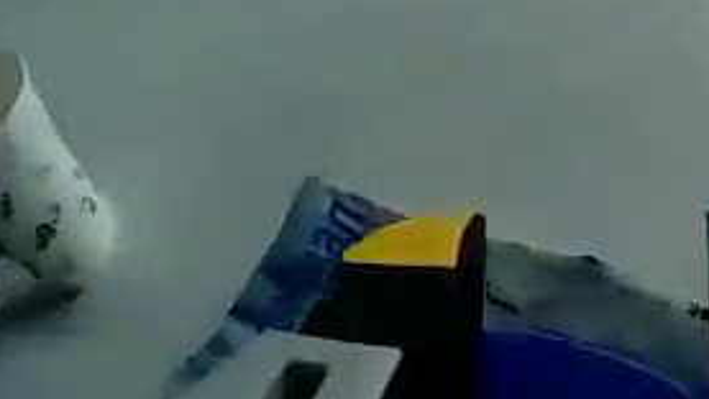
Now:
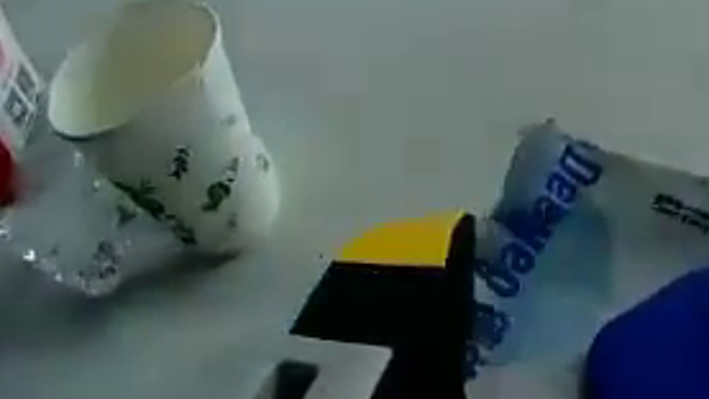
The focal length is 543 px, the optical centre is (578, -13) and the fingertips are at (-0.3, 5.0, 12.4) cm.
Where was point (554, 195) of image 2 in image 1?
[322, 251]
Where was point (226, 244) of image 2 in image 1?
[68, 279]
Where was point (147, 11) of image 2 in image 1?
out of view
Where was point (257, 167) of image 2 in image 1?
[83, 209]
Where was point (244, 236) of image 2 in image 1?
[82, 272]
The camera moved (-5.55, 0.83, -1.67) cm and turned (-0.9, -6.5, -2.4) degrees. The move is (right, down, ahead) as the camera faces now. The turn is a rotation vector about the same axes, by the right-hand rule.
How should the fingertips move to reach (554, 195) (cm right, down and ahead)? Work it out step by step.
In image 1: (322, 251)
Lens distortion: too large to triangulate
Estimated depth ≈ 16.9 cm
Right of the camera ≈ -0.8 cm
Down from the camera ≈ 6.8 cm
From the fingertips = (right, down, depth) - fingertips = (-0.8, 6.8, 16.9) - (-0.3, 5.0, 12.4) = (-0.5, 1.8, 4.5) cm
Is that point where the fingertips would close? no
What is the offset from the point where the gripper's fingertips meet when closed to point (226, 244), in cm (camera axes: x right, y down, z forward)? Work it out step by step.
In image 1: (68, 279)
Lens distortion: too large to triangulate
Estimated depth ≈ 15.0 cm
Right of the camera ≈ -12.8 cm
Down from the camera ≈ 9.3 cm
From the fingertips = (right, down, depth) - fingertips = (-12.8, 9.3, 15.0) - (-0.3, 5.0, 12.4) = (-12.5, 4.3, 2.6) cm
Is that point where the fingertips would close? no
